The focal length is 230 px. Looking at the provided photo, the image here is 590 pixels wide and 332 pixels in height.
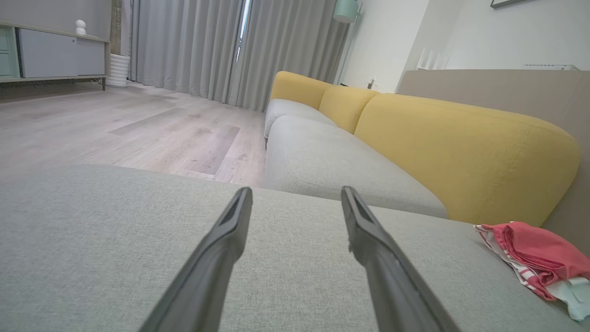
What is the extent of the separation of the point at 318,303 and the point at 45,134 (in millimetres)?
1680

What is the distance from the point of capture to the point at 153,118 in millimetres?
1844

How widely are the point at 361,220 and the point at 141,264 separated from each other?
0.709 ft

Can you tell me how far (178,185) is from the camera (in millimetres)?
361

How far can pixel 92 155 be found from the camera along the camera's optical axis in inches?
41.88

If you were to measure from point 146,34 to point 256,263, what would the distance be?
157.02 inches

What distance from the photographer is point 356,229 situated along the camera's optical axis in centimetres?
8.1

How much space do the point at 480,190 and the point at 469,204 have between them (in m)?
0.06

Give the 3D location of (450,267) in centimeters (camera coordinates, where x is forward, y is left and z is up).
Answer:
(31.6, -22.3, -13.1)

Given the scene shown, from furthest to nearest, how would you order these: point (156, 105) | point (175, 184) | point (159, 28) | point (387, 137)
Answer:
1. point (159, 28)
2. point (156, 105)
3. point (387, 137)
4. point (175, 184)

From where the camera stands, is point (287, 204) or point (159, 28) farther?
point (159, 28)

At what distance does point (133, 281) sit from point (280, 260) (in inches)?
5.44

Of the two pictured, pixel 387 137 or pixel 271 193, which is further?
pixel 387 137

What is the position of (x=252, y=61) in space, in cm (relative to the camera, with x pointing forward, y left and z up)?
(330.3, 62.8, 169.8)

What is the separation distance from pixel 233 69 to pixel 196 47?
56.8cm

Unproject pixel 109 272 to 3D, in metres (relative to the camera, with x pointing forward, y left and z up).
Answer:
(0.189, 0.162, -0.084)

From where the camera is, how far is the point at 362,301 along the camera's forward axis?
0.23 metres

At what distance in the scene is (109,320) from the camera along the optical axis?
157mm

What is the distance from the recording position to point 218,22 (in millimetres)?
3056

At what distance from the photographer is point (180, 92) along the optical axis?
3343 millimetres

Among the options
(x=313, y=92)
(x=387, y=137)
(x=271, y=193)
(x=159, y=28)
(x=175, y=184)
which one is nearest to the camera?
(x=175, y=184)

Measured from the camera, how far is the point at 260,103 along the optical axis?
3.54 meters
